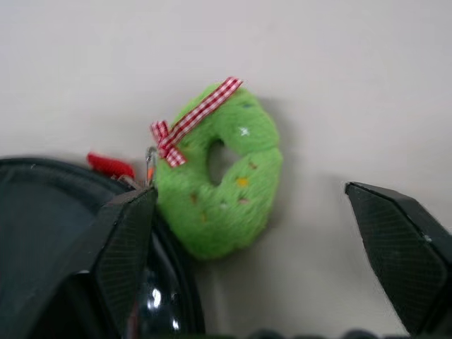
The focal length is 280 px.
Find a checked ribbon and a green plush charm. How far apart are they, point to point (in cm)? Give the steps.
Checked ribbon: at (167, 139), depth: about 11.6 cm
Green plush charm: at (215, 220), depth: about 10.3 cm
Difference across the image: about 3.7 cm
Depth difference = 11.6 - 10.3 = 1.3 cm
Straight-line distance = sqrt(difference across the image^2 + depth difference^2) = sqrt(3.7^2 + 1.3^2) = 3.9 cm
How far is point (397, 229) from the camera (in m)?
0.073
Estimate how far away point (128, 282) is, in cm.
7.2
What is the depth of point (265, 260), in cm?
11.3
